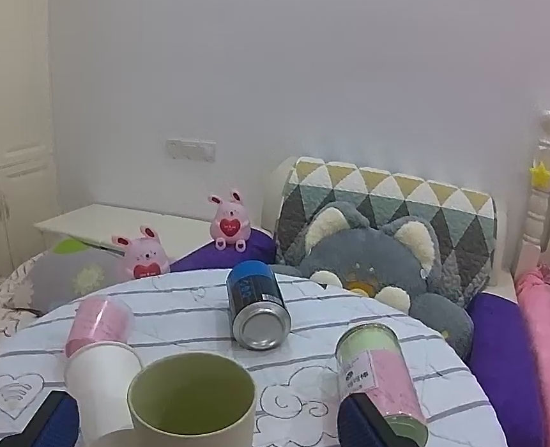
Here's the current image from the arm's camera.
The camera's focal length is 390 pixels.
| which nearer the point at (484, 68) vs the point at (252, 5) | The point at (484, 68) |
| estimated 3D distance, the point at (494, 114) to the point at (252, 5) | 89.3 cm |
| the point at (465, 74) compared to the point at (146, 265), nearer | The point at (146, 265) |
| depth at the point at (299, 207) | 121.1 cm |
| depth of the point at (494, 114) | 106.0 cm |
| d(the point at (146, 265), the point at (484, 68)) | 112.3 cm |
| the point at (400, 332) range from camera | 47.4 cm |
